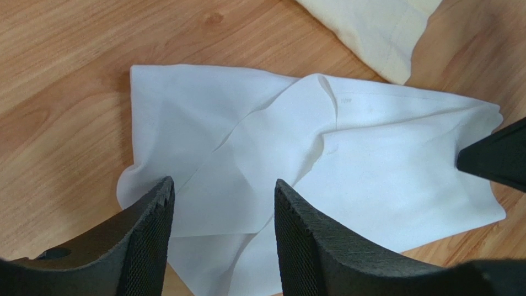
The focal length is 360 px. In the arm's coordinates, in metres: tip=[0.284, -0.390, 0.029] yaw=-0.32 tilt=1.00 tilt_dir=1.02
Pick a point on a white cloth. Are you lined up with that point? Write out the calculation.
White cloth: at (238, 127)
Going straight down, the gripper lands at: (214, 187)
Offset right in the picture ≈ 0.010 m
Offset up in the picture ≈ 0.027 m
Picture right, in the arm's axes = (cos(yaw), sin(yaw)) = (cos(-0.32), sin(-0.32)) = (0.949, -0.315)
Picture up, in the arm's axes = (-sin(yaw), cos(yaw)) = (0.315, 0.949)
Move = offset right * picture right + offset up * picture up = 0.010 * (0.949, -0.315) + 0.027 * (0.315, 0.949) = (0.018, 0.022) m
Target = tip + move = (0.284, -0.390) + (0.018, 0.022) = (0.302, -0.368) m
Distance to move = sqrt(0.018^2 + 0.022^2) = 0.028 m
Lined up (within 0.02 m)? 0.028 >= 0.02, so no
